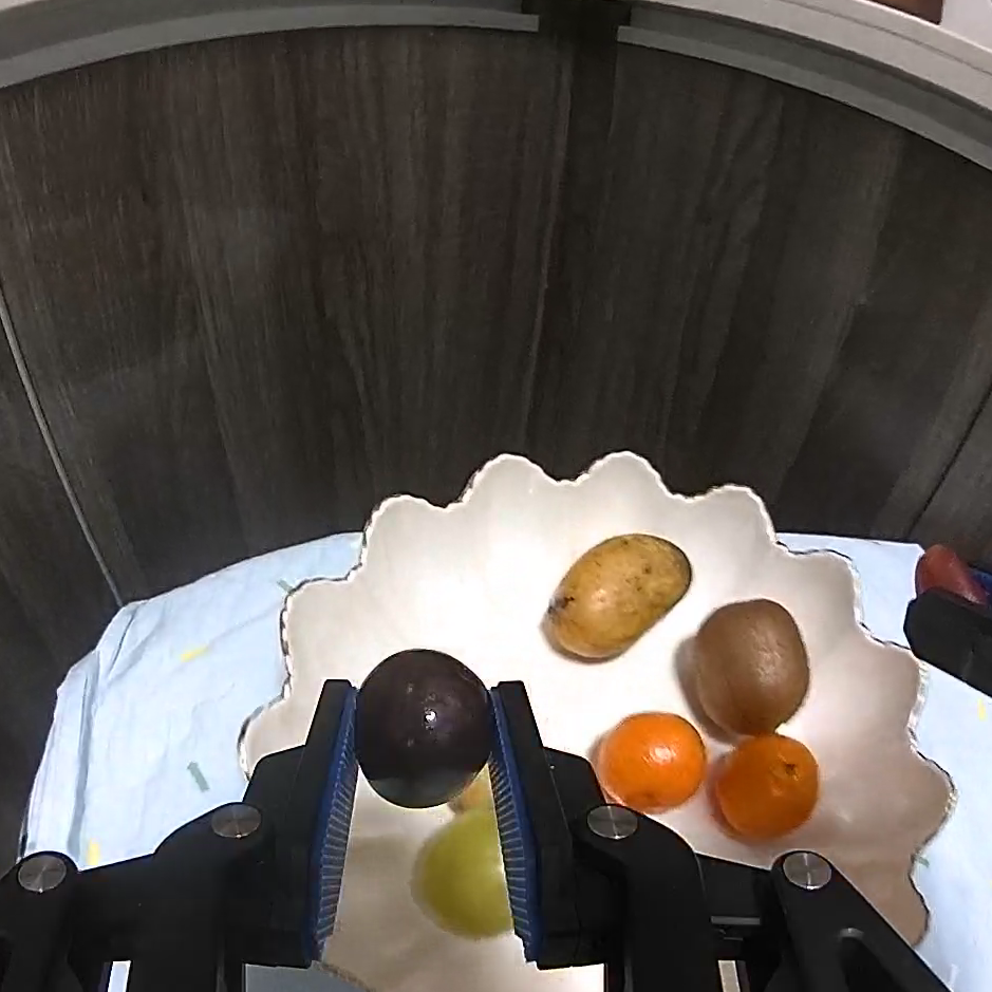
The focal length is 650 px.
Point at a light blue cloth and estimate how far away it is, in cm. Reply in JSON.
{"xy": [134, 714], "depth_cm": 27.7}
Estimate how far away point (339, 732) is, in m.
0.101
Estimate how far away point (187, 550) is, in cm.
44.5
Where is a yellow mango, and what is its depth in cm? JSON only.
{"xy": [620, 597], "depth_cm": 28.7}
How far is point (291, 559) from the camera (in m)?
0.351
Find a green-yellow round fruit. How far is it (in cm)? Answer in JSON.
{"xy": [465, 874], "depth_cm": 19.6}
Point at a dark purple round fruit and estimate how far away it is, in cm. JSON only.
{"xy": [426, 729], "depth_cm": 10.3}
